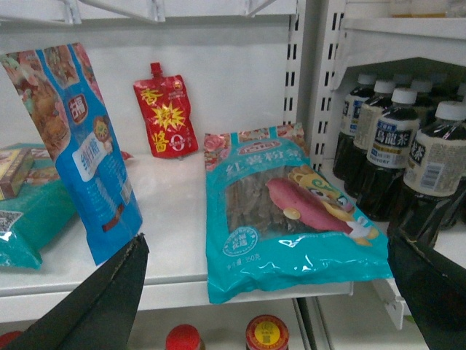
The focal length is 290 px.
In the real world, how wide is the red pouch?
Options: 91 millimeters | 132 millimeters
Answer: 91 millimeters
Please estimate how far the teal snack bag at x=284, y=211 lies from the snack shelf.
Options: 93 millimeters | 52 millimeters | 167 millimeters
Answer: 167 millimeters
What's the distance to the red pouch from the camera position?
Options: 78 millimeters | 151 millimeters | 560 millimeters | 291 millimeters
Answer: 560 millimeters
How far is the teal snack bag at x=284, y=211 from where the picture was taken?
Options: 219 millimeters | 347 millimeters | 138 millimeters | 551 millimeters
Answer: 347 millimeters
Of the blue bag at x=88, y=153 and the snack shelf, which has the smaller depth?
Options: the snack shelf | the blue bag
Answer: the blue bag
The red pouch — real length?
Options: 106 millimeters | 177 millimeters
Answer: 177 millimeters
